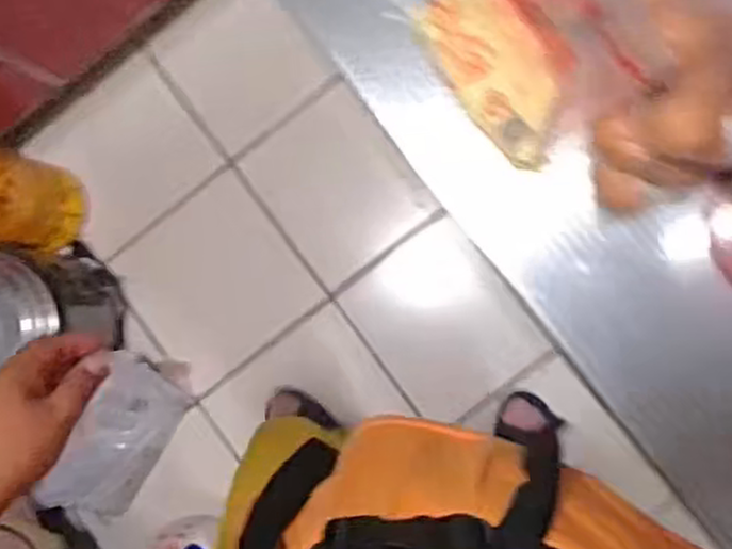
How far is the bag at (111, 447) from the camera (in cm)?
138.6
